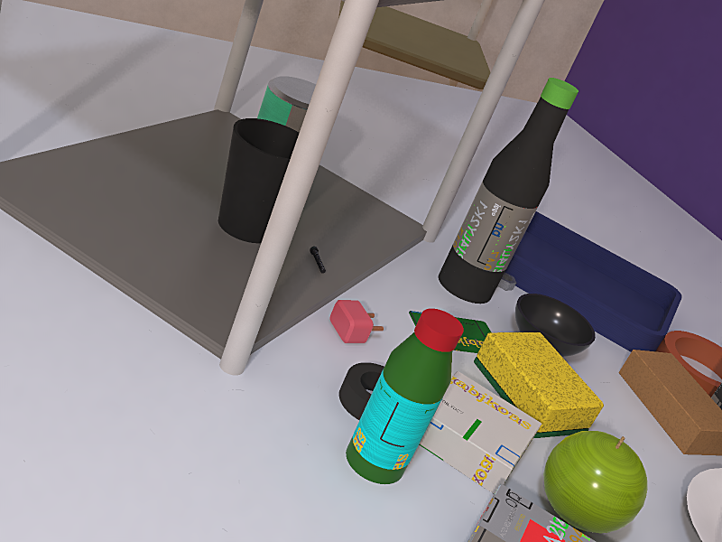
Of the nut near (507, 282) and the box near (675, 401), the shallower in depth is the box.
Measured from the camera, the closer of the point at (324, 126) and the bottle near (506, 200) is the point at (324, 126).
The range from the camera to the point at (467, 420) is 0.683 metres.
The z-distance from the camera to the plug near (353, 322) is 0.753 metres.
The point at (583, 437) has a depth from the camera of 0.656 metres.
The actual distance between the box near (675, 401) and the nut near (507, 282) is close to 0.216 metres.
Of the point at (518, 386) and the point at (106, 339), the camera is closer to the point at (106, 339).
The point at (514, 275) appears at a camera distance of 0.972 metres.
